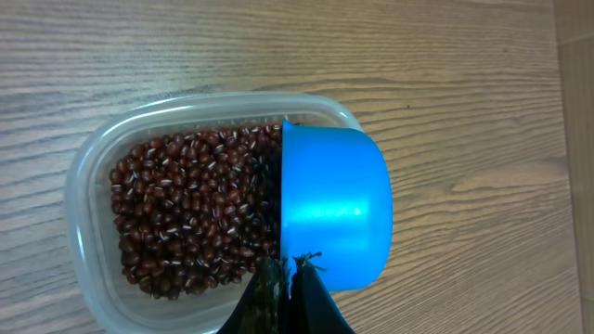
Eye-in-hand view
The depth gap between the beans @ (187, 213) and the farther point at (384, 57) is 12.9 cm.
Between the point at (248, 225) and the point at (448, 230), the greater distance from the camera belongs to the point at (448, 230).
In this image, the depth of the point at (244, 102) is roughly 15.0 cm.
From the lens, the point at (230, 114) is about 15.4 cm away.
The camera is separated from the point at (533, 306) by 39.4 cm.
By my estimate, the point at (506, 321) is 37.0 cm from the camera.
